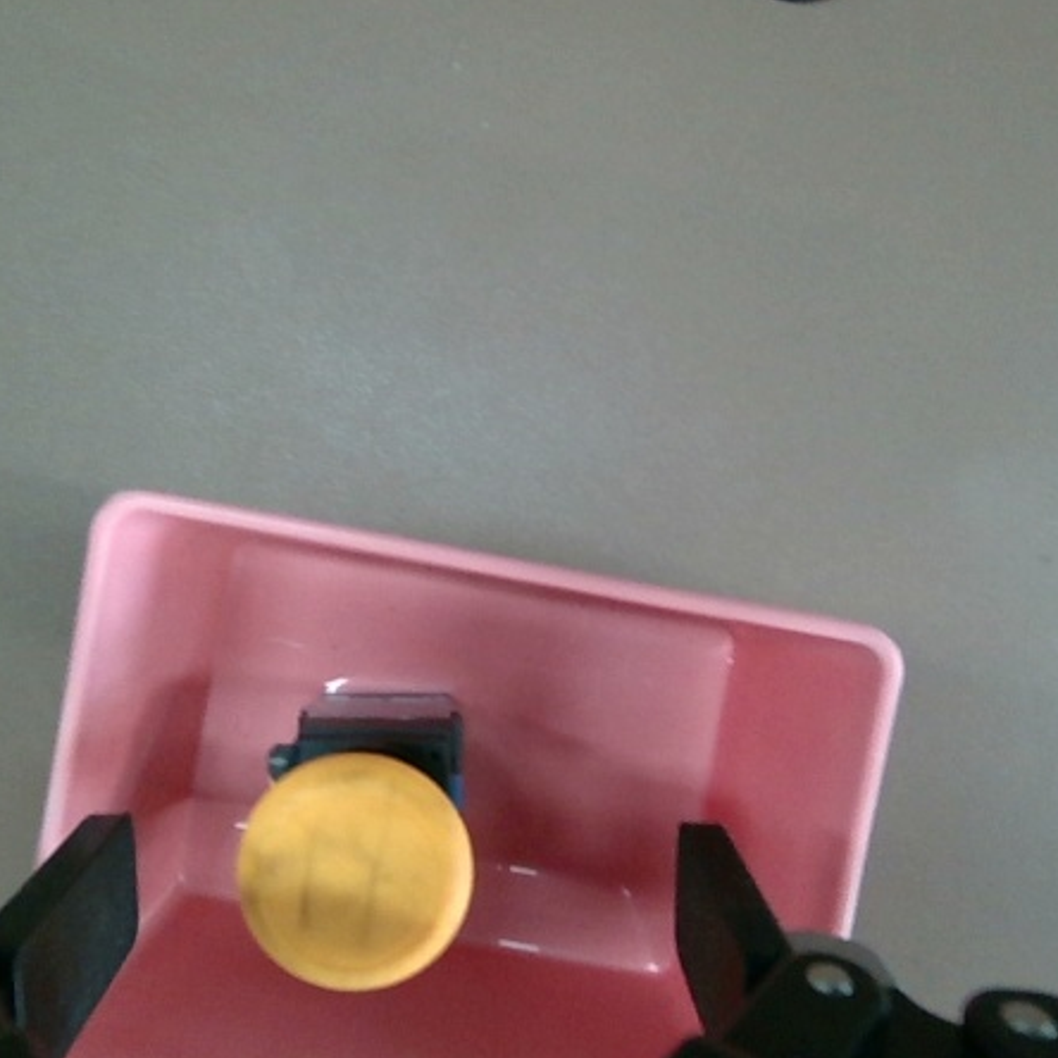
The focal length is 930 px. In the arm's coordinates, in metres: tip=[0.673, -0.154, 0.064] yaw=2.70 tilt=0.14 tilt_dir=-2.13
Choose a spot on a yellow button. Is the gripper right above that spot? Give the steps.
Yellow button: pixel (353, 870)
Spot straight below the gripper: (414, 844)
Offset right in the picture ≈ -0.008 m
Offset up in the picture ≈ 0.002 m
Picture right, in the arm's axes = (cos(yaw), sin(yaw)) = (cos(2.70), sin(2.70)) = (-0.904, 0.427)
Picture up, in the arm's axes = (-sin(yaw), cos(yaw)) = (-0.427, -0.904)
Move = offset right · picture right + offset up · picture up = -0.008 · (-0.904, 0.427) + 0.002 · (-0.427, -0.904) = (0.006, -0.005) m
Target = tip + move = (0.673, -0.154) + (0.006, -0.005) = (0.679, -0.159) m
Distance to move = √(0.006² + (-0.005)²) = 0.008 m
Lined up (within 0.02 m)? 0.008 < 0.02, so yes
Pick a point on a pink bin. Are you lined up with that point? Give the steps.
Pink bin: pixel (828, 747)
Spot straight below the gripper: (414, 844)
Offset right in the picture ≈ 0.080 m
Offset up in the picture ≈ 0.013 m
Picture right, in the arm's axes = (cos(yaw), sin(yaw)) = (cos(2.70), sin(2.70)) = (-0.904, 0.427)
Picture up, in the arm's axes = (-sin(yaw), cos(yaw)) = (-0.427, -0.904)
Move = offset right · picture right + offset up · picture up = 0.080 · (-0.904, 0.427) + 0.013 · (-0.427, -0.904) = (-0.078, 0.022) m
Target = tip + move = (0.673, -0.154) + (-0.078, 0.022) = (0.595, -0.132) m
Distance to move = √((-0.078)² + 0.022²) = 0.081 m
Lined up (within 0.02 m)? 0.081 ≥ 0.02, so no
